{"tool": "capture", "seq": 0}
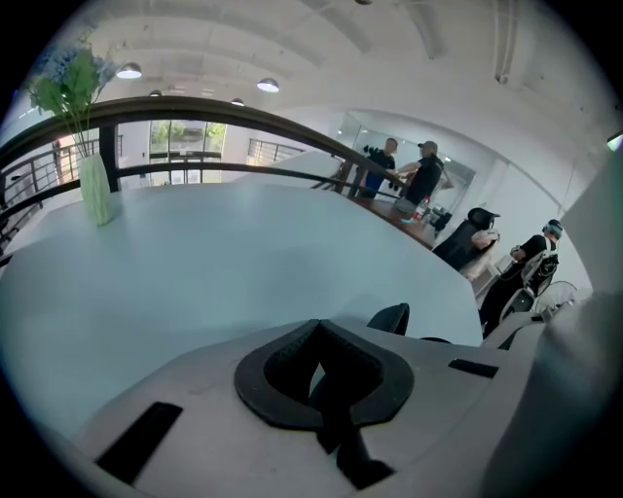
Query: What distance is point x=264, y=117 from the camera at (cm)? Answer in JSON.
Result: {"result_cm": 43.8}
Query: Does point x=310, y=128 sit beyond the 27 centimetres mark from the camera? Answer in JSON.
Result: {"result": true}
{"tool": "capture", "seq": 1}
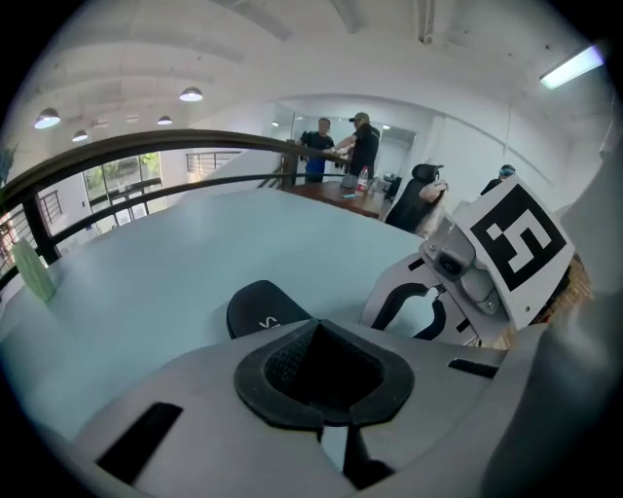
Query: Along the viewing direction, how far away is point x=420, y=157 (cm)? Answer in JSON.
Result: {"result_cm": 275.4}
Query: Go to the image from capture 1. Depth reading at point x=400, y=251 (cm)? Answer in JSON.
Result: {"result_cm": 36.6}
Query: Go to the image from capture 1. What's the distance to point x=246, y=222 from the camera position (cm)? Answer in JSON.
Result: {"result_cm": 37.1}
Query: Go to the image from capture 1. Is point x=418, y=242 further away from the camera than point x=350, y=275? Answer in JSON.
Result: {"result": true}
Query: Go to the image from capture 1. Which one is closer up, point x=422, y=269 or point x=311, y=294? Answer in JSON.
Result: {"result": "point x=422, y=269"}
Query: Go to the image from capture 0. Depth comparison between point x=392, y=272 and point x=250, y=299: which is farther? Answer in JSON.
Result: {"result": "point x=392, y=272"}
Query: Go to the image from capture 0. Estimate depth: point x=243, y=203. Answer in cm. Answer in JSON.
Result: {"result_cm": 34.3}
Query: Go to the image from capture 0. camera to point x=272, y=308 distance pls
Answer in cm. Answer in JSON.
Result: {"result_cm": 15.7}
